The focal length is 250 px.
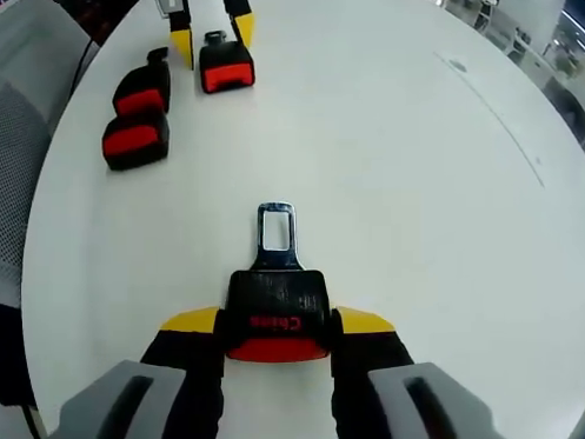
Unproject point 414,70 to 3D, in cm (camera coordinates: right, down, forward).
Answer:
(18.5, -21.2, 28.5)

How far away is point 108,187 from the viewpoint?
0.15 m

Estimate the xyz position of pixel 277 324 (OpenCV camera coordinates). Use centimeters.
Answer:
(-0.6, 4.8, 10.7)

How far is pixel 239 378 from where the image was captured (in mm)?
111

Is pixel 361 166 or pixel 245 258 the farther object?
pixel 361 166

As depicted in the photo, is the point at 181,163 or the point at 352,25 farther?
the point at 352,25

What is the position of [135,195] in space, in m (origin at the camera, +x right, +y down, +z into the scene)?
(-0.110, -0.016, 0.151)

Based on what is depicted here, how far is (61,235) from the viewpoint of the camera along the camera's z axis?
0.422 ft

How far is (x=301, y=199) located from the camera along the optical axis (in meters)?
0.16

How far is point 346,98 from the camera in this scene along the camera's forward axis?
8.77 inches

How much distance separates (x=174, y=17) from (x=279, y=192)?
21.3 centimetres

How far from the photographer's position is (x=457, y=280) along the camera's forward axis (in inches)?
5.83

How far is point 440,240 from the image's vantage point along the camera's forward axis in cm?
16.1

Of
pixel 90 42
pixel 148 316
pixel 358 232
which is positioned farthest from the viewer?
pixel 90 42

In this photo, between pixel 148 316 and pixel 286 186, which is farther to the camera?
pixel 286 186

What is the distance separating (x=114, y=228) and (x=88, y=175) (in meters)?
0.07

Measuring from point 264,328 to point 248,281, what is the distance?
0.03 metres

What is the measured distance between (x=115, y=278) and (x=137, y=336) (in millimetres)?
39

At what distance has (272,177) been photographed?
169 millimetres

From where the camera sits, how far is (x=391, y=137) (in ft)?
0.67

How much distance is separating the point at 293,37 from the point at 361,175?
251 mm

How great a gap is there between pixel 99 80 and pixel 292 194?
1.008ft

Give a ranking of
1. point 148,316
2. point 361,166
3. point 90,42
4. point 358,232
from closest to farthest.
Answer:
point 148,316, point 358,232, point 361,166, point 90,42
